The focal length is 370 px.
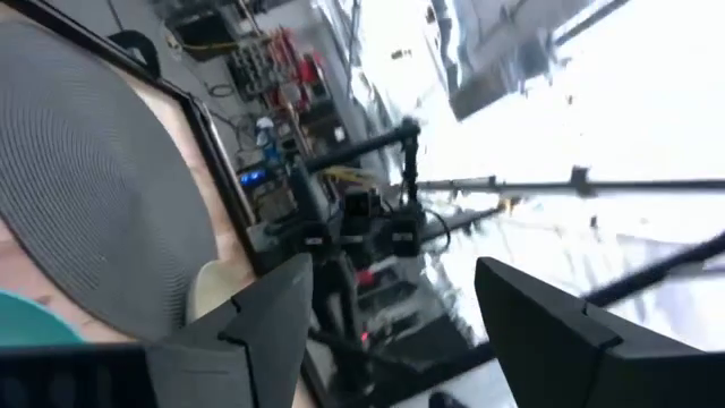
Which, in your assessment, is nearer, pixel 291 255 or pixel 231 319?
pixel 231 319

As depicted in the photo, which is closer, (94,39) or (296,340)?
(296,340)

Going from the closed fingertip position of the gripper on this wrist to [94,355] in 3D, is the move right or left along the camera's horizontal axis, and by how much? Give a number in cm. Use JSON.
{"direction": "left", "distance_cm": 3.7}

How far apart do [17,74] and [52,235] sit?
0.154 meters

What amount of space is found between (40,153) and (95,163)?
69 mm

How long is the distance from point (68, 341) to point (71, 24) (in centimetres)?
38.1

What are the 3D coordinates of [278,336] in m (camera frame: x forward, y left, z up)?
(0.075, 0.018, -0.026)

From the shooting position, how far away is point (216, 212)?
27.10 inches

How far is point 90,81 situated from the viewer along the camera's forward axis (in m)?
0.428

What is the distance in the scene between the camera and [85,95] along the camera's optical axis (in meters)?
0.409

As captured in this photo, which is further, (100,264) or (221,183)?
(221,183)

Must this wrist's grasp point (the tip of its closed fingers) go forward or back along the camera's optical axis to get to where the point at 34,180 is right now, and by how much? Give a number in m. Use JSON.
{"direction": "forward", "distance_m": 0.180}

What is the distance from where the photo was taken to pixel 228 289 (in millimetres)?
533

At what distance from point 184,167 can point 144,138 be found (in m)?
0.109

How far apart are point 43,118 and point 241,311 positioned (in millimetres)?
384

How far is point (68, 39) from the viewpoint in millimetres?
418

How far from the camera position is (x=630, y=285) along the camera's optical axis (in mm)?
740

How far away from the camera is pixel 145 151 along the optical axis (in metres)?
0.497

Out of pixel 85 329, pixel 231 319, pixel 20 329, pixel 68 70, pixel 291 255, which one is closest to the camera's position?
pixel 231 319

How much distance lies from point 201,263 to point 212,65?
3658 millimetres

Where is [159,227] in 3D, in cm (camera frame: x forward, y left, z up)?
(45.2, 25.6, -2.4)

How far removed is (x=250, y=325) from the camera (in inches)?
2.55

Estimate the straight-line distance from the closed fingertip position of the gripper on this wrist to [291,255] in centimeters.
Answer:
69.9

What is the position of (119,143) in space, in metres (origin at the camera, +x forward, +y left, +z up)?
(0.440, 0.298, 0.078)

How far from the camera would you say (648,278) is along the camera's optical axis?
733mm

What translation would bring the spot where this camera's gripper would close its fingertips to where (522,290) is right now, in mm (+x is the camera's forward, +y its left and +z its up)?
(-27, -25, 0)

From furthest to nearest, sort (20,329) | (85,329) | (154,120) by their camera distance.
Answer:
(154,120) → (85,329) → (20,329)
